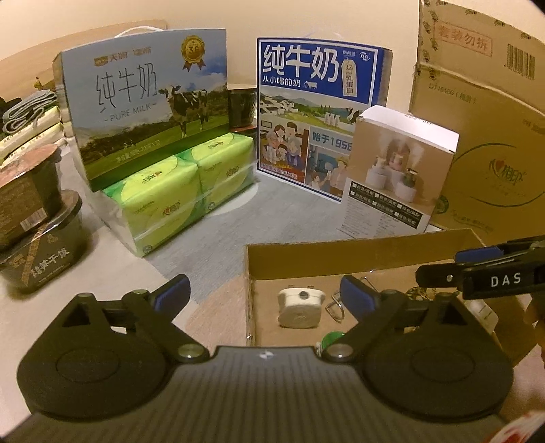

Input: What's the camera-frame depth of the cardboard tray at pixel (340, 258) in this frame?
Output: 0.293 m
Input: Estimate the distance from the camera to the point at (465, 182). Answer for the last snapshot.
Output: 0.323 m
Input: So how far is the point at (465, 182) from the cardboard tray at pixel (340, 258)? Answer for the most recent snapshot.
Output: 0.267 m
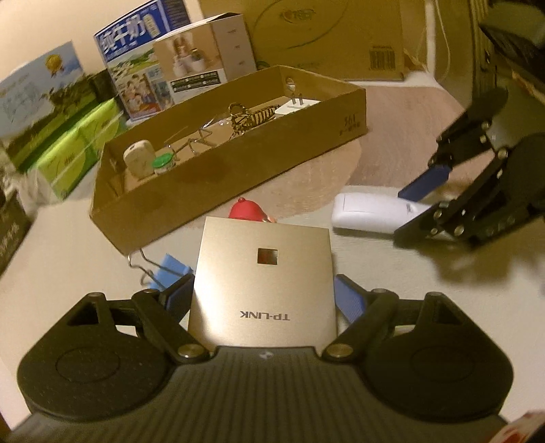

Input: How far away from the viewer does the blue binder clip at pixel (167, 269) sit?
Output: 0.198 m
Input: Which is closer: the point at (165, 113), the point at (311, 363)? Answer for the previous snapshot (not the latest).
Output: The point at (311, 363)
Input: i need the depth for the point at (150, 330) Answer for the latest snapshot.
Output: 0.071 m
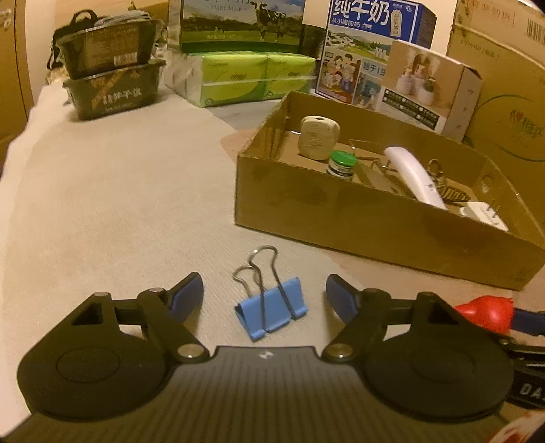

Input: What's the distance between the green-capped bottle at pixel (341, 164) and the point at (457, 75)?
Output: 0.234 m
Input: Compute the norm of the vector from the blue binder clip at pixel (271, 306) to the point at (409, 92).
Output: 0.366 m
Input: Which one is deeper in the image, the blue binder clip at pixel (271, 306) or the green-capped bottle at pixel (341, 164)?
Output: The green-capped bottle
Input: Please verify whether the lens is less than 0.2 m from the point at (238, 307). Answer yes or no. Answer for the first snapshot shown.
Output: No
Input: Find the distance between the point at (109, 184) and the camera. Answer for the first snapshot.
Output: 0.307 m
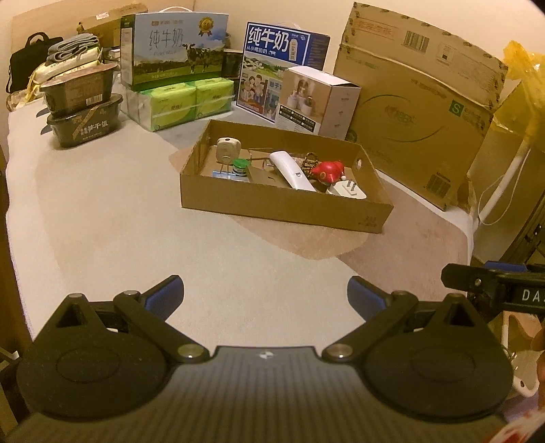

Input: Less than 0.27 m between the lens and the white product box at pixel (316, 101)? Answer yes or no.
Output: No
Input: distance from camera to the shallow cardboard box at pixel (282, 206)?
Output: 0.373 m
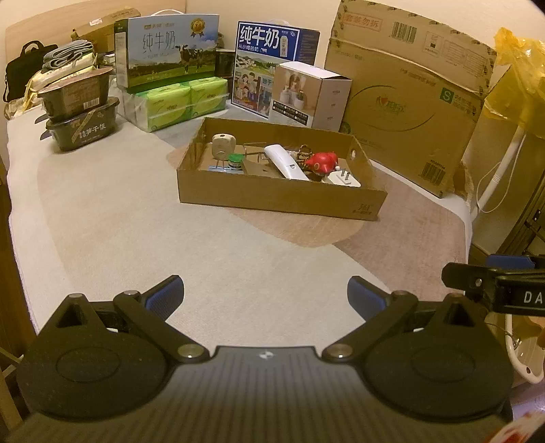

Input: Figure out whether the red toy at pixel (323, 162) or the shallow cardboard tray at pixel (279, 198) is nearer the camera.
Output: The shallow cardboard tray
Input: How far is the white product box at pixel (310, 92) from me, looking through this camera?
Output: 0.479 m
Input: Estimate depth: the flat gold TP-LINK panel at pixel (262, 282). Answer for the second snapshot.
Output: 0.141 m
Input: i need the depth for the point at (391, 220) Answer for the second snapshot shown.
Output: 0.182 m
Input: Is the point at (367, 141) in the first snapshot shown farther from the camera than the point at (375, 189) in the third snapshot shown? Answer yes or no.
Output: Yes
